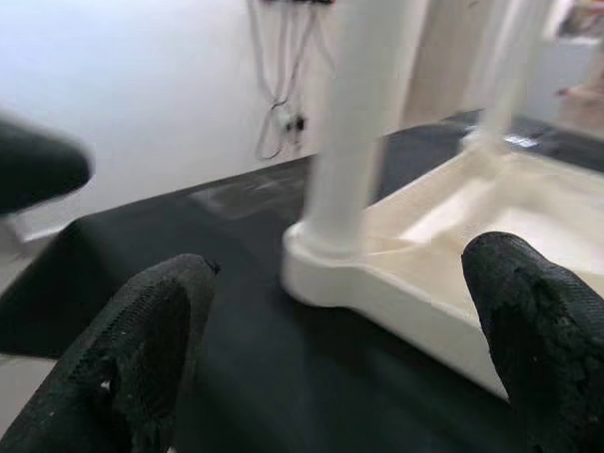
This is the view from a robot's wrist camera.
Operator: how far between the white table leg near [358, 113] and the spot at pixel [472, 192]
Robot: The white table leg near [358, 113] and the spot at pixel [472, 192] sit about 0.312 meters from each other.
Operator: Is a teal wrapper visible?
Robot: no
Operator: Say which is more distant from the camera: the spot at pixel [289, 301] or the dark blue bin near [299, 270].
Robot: I can't answer that: there isn't a dark blue bin in the photo.
